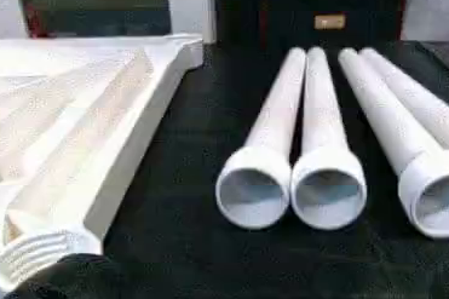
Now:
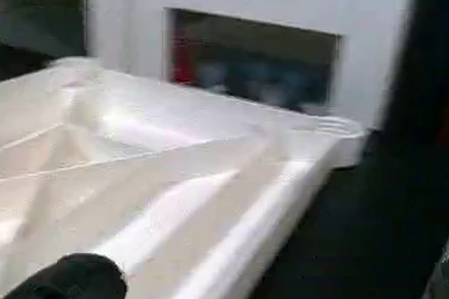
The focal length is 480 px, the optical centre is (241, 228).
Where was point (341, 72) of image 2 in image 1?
[174, 3]
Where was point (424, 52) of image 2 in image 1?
out of view
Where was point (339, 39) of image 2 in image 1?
out of view
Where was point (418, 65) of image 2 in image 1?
out of view
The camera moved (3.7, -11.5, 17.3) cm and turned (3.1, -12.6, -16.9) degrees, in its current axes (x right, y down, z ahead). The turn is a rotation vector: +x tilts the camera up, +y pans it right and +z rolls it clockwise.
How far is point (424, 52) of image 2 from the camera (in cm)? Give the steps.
In image 1: out of view, so can't triangulate
Depth by eye ≈ 59.6 cm
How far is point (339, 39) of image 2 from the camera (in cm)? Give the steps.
In image 1: out of view, so can't triangulate
Depth by eye ≈ 59.2 cm
